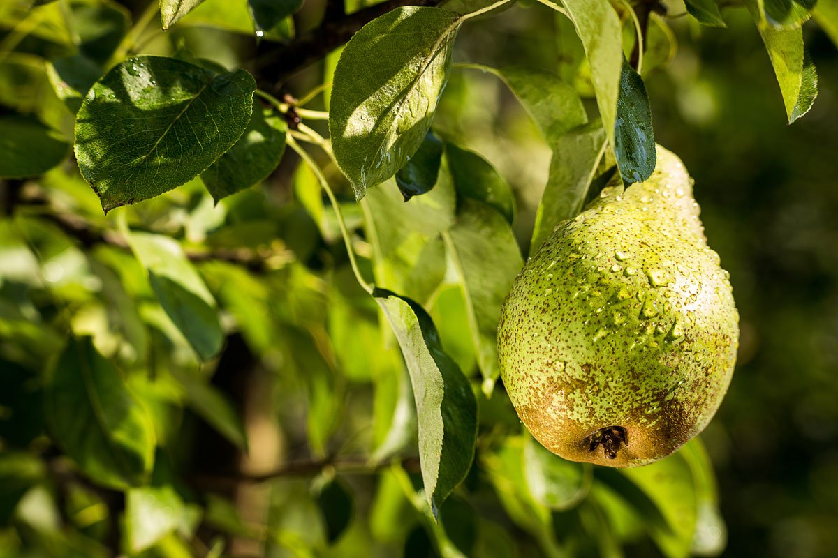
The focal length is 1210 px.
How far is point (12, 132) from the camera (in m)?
0.450
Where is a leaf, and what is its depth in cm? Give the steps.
Pixel: (433, 397)
Edge pixels: (408, 298), (457, 485)
Apparent span = sqrt((457 - 408)**2 + (485 - 298)**2) = 193 px
Physical span ~ 5.6 cm
Distance = focal length * physical span / apparent span = 1210 * 5.6 / 193 = 35.1 cm
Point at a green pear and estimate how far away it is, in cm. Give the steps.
Pixel: (621, 326)
Edge pixels: (583, 460), (671, 153)
Apparent span = sqrt((671 - 583)**2 + (460 - 153)**2) = 319 px
Physical span ~ 9.0 cm
Distance = focal length * physical span / apparent span = 1210 * 9.0 / 319 = 34.1 cm
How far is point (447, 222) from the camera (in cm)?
41.2
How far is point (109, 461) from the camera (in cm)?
50.0
